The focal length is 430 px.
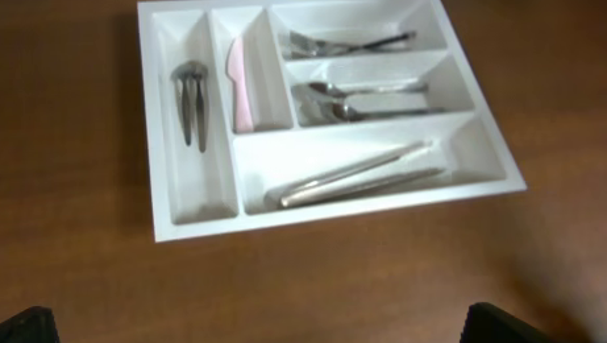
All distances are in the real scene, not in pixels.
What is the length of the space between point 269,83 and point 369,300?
0.301 metres

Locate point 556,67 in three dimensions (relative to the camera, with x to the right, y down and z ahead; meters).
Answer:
(0.393, -0.162, 0.705)

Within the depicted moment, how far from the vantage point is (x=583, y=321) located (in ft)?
1.749

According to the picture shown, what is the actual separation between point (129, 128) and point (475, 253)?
45.9cm

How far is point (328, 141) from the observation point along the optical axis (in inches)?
21.36

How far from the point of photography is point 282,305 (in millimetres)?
472

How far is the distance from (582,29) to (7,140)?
889 mm

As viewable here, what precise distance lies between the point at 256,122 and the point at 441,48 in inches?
11.24

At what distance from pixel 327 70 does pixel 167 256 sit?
316mm

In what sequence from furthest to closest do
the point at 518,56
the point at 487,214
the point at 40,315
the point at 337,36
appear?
the point at 518,56
the point at 337,36
the point at 487,214
the point at 40,315

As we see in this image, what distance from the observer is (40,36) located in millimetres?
558

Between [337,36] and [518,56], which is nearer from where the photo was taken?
[337,36]

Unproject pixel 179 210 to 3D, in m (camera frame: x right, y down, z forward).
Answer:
(-0.146, 0.046, 0.492)

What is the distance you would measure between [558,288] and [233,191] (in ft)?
1.352

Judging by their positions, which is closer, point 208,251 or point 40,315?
point 40,315

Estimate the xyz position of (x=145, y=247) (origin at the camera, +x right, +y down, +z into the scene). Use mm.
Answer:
(-179, 86, 469)

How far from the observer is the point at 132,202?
0.487 m

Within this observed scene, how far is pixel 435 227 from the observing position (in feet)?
1.799

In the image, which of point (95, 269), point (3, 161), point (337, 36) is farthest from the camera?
point (337, 36)

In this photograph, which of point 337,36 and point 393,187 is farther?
point 337,36

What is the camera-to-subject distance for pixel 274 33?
573mm

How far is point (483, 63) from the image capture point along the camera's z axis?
0.681 meters

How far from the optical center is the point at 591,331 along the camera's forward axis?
1.737ft
